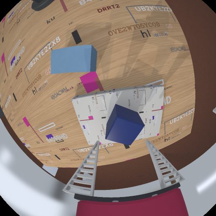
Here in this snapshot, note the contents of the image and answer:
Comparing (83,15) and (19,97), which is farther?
(19,97)

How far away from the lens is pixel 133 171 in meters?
1.99

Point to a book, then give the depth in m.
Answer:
(127, 97), 0.154 m

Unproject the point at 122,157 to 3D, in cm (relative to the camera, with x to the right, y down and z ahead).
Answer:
(4.6, 16.4, 25.8)

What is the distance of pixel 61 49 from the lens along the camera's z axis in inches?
3.86

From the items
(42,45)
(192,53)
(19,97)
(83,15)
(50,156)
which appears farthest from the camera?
(192,53)

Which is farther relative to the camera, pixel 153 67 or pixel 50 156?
pixel 50 156

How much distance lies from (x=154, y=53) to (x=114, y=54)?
0.270 feet

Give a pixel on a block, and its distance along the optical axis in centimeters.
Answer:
[123,125], 12.2 centimeters

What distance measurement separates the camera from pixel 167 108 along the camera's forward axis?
0.591ft

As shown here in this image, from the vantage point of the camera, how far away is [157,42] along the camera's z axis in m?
0.12

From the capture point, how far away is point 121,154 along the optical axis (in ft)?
0.82

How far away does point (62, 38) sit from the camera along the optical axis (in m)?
0.13

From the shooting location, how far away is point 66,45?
13.2cm

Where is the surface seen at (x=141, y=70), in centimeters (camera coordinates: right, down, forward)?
(6.4, -7.3, 15.0)

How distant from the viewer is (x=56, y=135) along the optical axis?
23.2 centimetres

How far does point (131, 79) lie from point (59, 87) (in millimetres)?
154

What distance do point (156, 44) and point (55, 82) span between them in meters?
0.23

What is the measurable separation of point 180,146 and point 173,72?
245.7cm
